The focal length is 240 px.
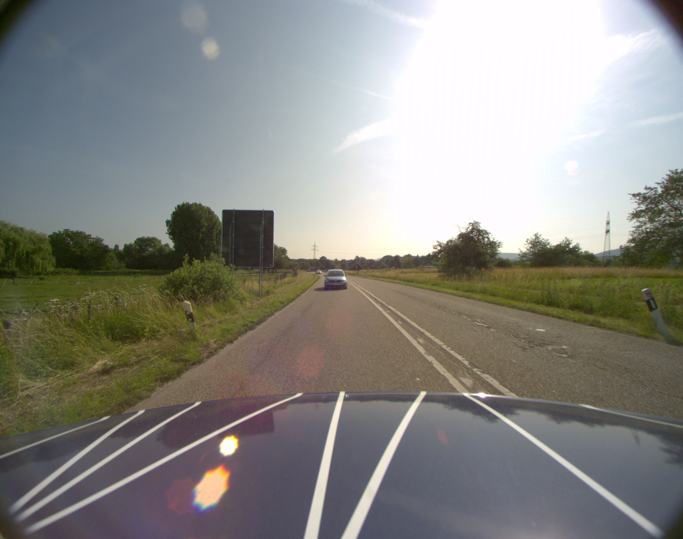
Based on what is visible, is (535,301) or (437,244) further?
(437,244)

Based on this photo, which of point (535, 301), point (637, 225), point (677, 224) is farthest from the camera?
point (637, 225)

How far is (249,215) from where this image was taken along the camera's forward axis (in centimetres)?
1428

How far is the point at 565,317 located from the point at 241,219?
15244 mm

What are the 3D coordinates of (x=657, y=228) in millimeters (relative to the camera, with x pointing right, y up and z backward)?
(44186, 6106, -33740)

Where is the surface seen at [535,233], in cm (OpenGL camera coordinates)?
(4712, 956, -5854)

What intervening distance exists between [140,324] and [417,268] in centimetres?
5892

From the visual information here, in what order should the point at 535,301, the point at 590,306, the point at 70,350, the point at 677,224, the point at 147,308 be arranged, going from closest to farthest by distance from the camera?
the point at 70,350
the point at 147,308
the point at 590,306
the point at 535,301
the point at 677,224

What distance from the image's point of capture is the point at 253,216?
14.3m

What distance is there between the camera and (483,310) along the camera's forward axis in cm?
880

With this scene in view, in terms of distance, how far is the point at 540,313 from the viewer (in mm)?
7725

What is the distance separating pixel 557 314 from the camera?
7.43 metres

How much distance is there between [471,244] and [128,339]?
117 ft

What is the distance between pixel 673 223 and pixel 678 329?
46016 millimetres

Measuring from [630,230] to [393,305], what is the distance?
5191 cm

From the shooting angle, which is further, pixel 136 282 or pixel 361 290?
pixel 136 282

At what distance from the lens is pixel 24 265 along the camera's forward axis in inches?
2158

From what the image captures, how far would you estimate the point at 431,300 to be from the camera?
37.3 ft

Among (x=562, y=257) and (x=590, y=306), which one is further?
(x=562, y=257)

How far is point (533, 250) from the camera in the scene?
58.3 meters

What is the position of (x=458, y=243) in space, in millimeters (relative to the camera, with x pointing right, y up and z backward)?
(14290, 3542, -29671)

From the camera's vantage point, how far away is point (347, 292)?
1711 centimetres

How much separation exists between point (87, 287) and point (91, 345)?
5354 centimetres
